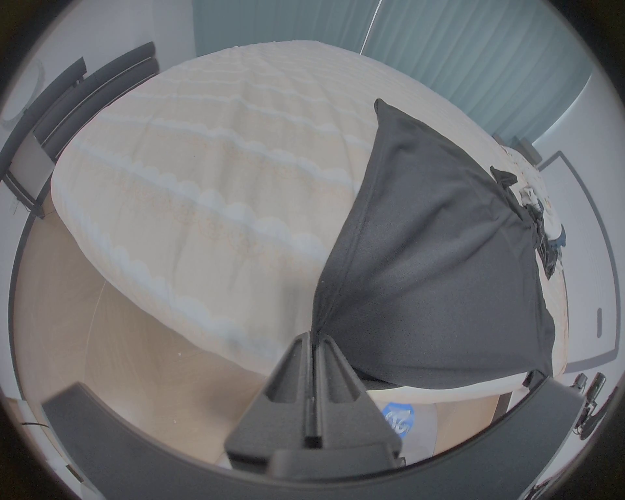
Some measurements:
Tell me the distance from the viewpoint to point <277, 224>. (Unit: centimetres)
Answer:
I'd say 12.3 centimetres.
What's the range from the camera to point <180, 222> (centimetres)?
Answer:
Roughly 10.7 centimetres.
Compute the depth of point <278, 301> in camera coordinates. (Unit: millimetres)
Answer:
About 104 millimetres.
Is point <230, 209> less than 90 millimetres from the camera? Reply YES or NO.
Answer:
NO
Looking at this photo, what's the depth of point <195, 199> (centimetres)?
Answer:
The camera is 11.5 centimetres from point <195, 199>.
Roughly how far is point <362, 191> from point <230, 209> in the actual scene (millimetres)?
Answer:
Around 114 millimetres, point to point.
